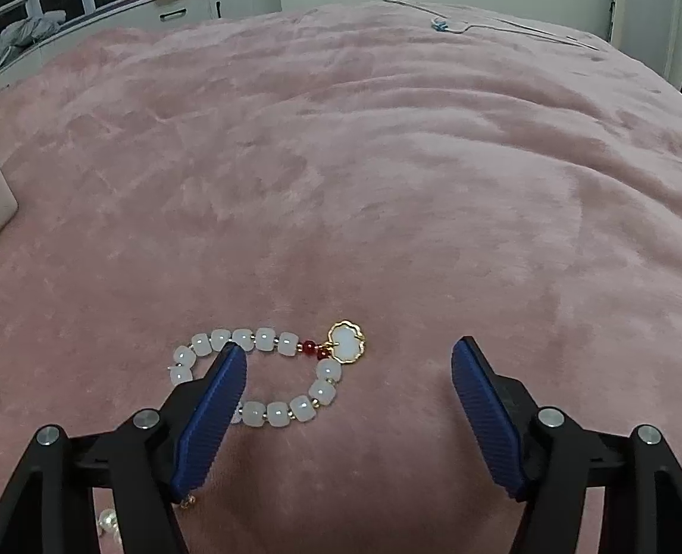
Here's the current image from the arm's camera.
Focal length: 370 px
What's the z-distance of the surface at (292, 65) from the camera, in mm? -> 338 millimeters.
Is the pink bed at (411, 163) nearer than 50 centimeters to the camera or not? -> Yes
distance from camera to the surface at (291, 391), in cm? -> Around 14.5 centimeters.
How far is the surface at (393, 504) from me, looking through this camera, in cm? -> The surface at (393, 504) sits about 11.3 centimeters away.
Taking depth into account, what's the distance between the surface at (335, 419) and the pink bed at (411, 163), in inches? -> approx 6.5 inches
